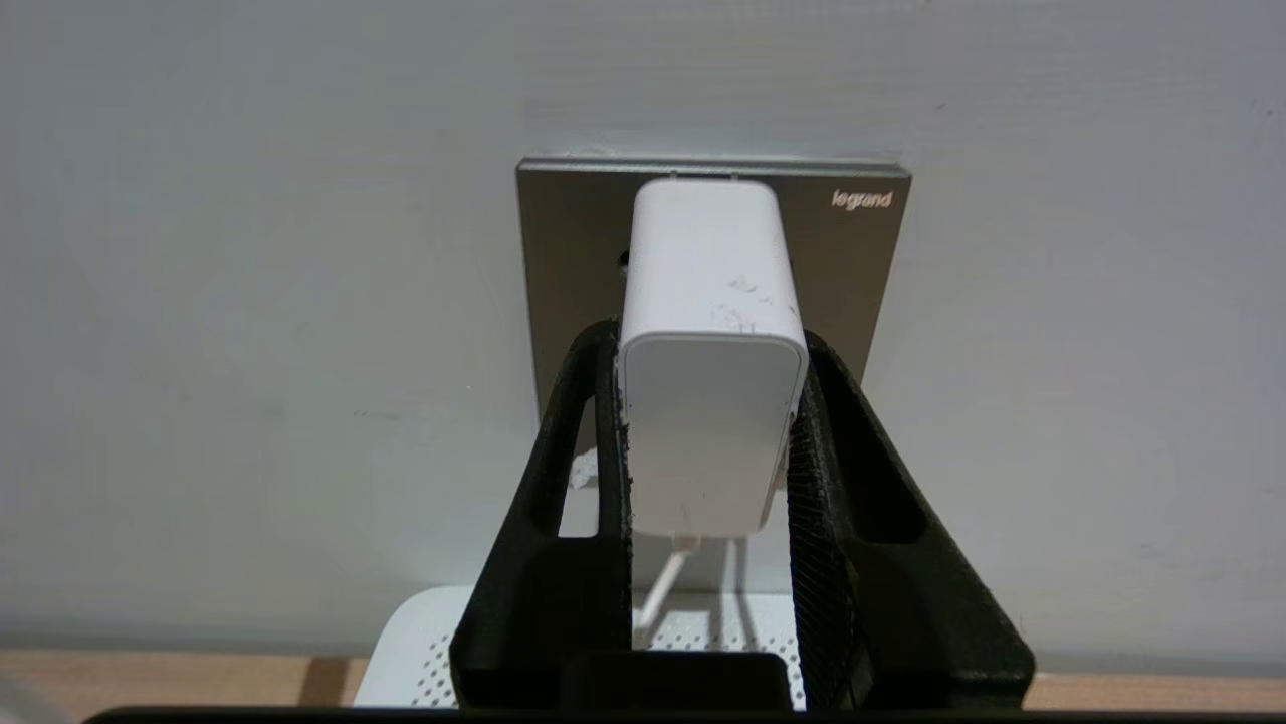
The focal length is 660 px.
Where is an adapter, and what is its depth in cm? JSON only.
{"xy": [707, 401], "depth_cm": 11.0}
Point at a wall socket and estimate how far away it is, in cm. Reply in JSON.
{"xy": [572, 251], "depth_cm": 14.8}
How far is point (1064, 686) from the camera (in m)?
0.242
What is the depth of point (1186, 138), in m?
0.142
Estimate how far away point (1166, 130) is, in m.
0.141
